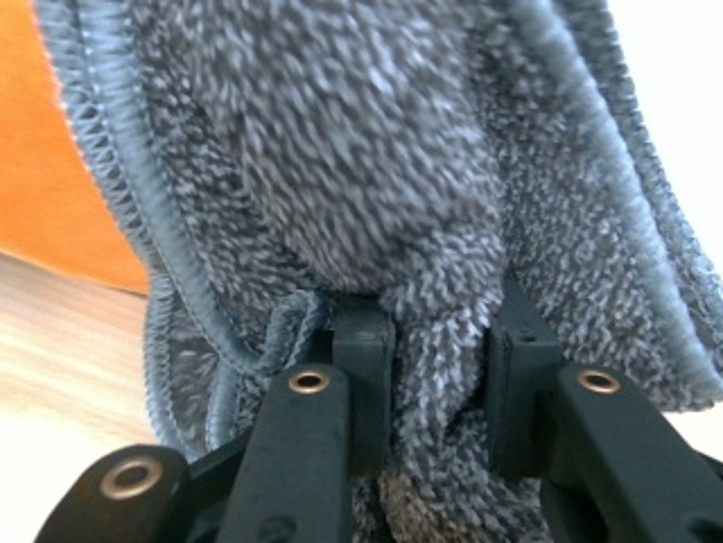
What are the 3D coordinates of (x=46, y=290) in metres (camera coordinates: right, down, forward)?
(-0.088, 0.005, 0.140)

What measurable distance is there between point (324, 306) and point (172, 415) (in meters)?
0.043

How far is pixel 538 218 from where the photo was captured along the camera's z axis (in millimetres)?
90

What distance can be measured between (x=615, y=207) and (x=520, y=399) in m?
0.039

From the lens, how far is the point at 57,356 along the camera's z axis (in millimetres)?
132

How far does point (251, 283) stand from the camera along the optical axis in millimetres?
85

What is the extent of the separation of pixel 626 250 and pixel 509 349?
33 mm

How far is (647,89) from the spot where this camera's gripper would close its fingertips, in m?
0.168

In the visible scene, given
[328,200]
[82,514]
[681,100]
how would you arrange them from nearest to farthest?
[82,514] < [328,200] < [681,100]

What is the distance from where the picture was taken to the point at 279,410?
64mm

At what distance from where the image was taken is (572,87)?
81mm

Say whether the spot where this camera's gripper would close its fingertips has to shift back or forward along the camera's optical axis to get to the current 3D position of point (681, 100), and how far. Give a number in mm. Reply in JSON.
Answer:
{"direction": "forward", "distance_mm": 93}

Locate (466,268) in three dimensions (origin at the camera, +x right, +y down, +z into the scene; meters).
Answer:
(0.017, -0.001, 0.078)

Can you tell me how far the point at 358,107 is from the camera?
0.070 m

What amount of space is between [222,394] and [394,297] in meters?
0.036

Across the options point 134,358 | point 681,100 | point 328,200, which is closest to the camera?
point 328,200

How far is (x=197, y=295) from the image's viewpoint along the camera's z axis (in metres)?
0.084

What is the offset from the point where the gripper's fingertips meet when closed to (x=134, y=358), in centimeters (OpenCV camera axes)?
(-7.4, 1.7, 2.2)

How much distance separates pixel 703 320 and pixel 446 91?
0.211 ft

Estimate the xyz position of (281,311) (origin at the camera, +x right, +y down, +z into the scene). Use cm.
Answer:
(-1.4, 0.7, 8.5)

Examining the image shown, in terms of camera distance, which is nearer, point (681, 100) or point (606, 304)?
point (606, 304)

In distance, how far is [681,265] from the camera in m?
0.089

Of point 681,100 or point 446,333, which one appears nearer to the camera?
point 446,333

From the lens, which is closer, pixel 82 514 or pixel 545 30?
pixel 82 514

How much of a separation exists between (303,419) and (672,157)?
7.63 inches

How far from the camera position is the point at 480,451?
3.07 inches

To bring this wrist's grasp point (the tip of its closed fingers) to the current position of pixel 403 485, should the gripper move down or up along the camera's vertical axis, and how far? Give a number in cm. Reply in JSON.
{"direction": "down", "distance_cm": 2.8}
